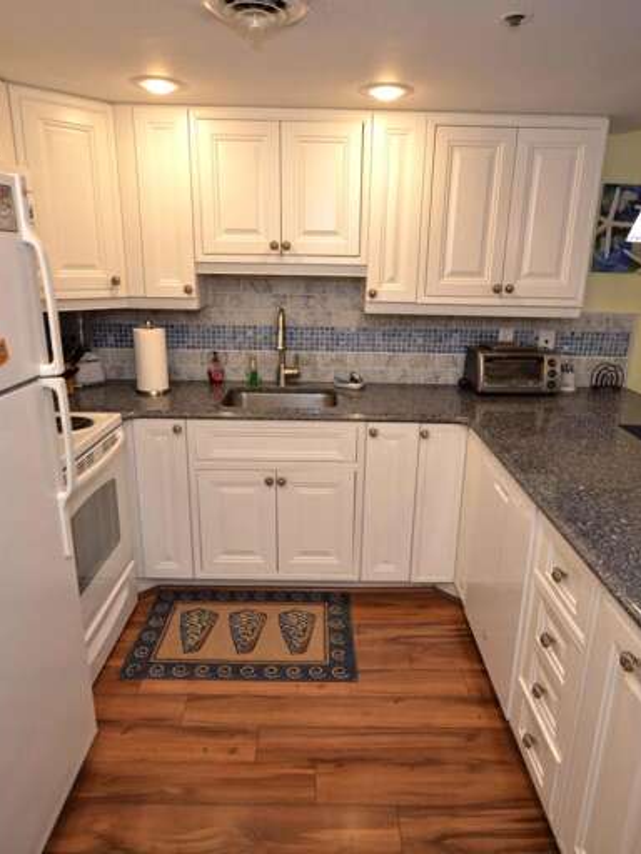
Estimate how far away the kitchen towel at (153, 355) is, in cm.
252.4
